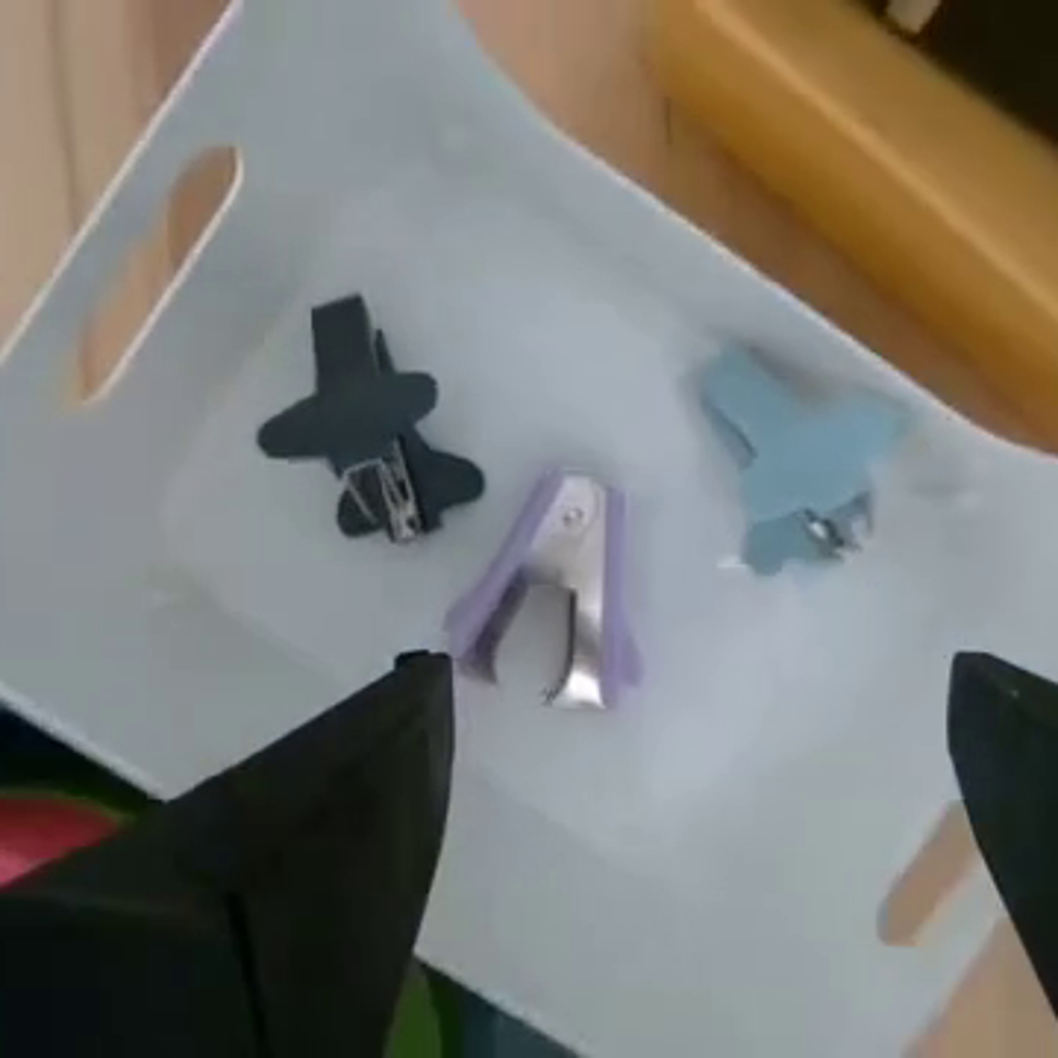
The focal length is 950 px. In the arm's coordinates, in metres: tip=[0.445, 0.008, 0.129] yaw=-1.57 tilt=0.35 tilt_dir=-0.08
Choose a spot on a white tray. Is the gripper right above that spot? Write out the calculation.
White tray: at (63, 468)
Where the gripper would land: (652, 616)
Error right in the image ≈ -0.117 m
Error up in the image ≈ 0.033 m
Image right, in the arm's axes = (cos(yaw), sin(yaw)) = (cos(-1.57), sin(-1.57)) = (0.001, -1.000)
Image up, in the arm's axes = (-sin(yaw), cos(yaw)) = (1.000, 0.001)
Move = error right * image right + error up * image up = -0.117 * (0.001, -1.000) + 0.033 * (1.000, 0.001) = (0.033, 0.117) m
Goal = tip + move = (0.445, 0.008) + (0.033, 0.117) = (0.478, 0.125) m
Distance to move = sqrt(0.033^2 + 0.117^2) = 0.122 m
Lined up (within 0.02 m)? 0.122 >= 0.02, so no
